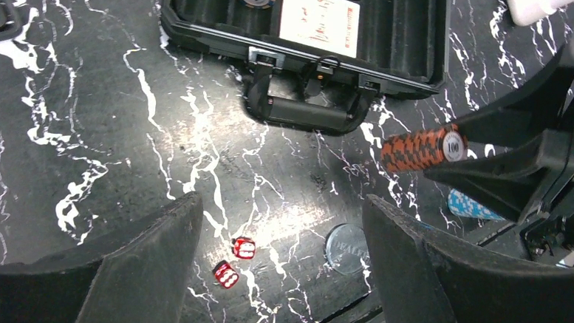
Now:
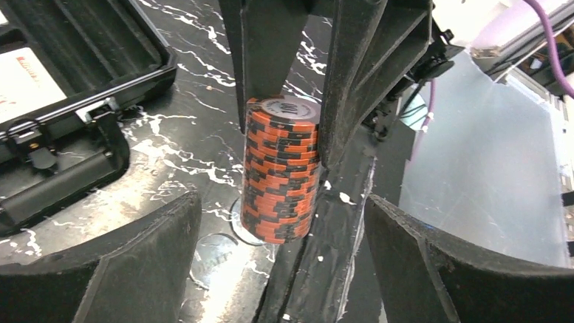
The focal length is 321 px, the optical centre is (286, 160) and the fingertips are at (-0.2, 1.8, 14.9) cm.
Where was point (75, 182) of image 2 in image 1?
[316, 118]
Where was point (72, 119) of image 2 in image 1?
[351, 76]
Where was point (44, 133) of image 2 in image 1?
[332, 73]
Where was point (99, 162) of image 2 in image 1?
[340, 117]
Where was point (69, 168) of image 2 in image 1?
[318, 105]
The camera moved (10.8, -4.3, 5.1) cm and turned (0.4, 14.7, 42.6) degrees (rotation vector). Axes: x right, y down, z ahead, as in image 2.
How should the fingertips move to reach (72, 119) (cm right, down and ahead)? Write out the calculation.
Match in image 1: (351, 76)
Lens distortion: small
With the camera's turn undone = (351, 76) rotated by (-0.4, -14.7, -42.6) degrees = (202, 85)
Disparity in x = 202 − 72 = 130 px
Pixels from centre = 202 − 286 = -84 px
Depth = (focal length × move right − pixels from centre × move ahead) ÷ disparity = (321 × 10.8 − (-84) × 5.1) ÷ 130 = (3466.8 − (-428.4)) ÷ 130 = 3895.2 ÷ 130 = 30.0 cm
Right of the camera ≈ -20.2 cm
Down from the camera ≈ -3.9 cm
From the fingertips = (right, down, depth) − fingertips = (-20.2, -3.9, 30.0) − (-0.2, 1.8, 14.9) = (-20.0, -5.7, 15.1) cm
Between the fingers? no
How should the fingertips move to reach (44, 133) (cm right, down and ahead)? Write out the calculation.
Match in image 1: (332, 73)
Lens distortion: small
With the camera's turn undone = (332, 73) rotated by (-0.4, -14.7, -42.6) degrees = (185, 95)
Disparity in x = 185 − 44 = 141 px
Pixels from centre = 185 − 286 = -101 px
Depth = (focal length × move right − pixels from centre × move ahead) ÷ disparity = (321 × 10.8 − (-101) × 5.1) ÷ 141 = (3466.8 − (-515.1)) ÷ 141 = 3981.9 ÷ 141 = 28.2 cm
Right of the camera ≈ -21.6 cm
Down from the camera ≈ -2.4 cm
From the fingertips = (right, down, depth) − fingertips = (-21.6, -2.4, 28.2) − (-0.2, 1.8, 14.9) = (-21.4, -4.2, 13.3) cm
Between the fingers? no
